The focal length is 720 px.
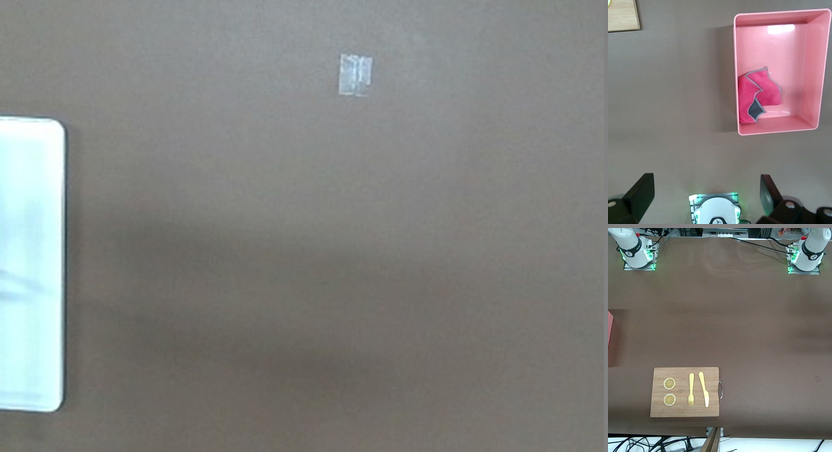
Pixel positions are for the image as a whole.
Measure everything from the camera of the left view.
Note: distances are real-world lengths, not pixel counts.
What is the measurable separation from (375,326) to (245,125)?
194 millimetres

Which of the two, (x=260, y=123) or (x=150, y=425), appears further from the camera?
(x=150, y=425)

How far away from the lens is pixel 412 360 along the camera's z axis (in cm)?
59.5

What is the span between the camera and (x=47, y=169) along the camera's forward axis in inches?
22.07

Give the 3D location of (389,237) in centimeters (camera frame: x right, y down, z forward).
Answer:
(7.0, 1.0, 57.9)

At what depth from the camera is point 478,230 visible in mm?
579

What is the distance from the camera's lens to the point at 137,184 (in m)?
0.569

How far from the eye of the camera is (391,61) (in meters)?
0.557

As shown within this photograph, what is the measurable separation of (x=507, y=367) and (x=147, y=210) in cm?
32.2

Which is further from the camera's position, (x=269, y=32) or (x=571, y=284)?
(x=571, y=284)

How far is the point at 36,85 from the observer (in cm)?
55.5

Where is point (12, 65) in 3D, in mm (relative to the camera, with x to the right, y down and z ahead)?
(-225, -124, 552)

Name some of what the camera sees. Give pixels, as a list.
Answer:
- small clear scrap (356, 73)

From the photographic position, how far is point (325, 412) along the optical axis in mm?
601

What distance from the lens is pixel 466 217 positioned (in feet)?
1.894

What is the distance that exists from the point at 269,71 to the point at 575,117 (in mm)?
242

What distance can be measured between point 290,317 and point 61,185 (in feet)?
0.690
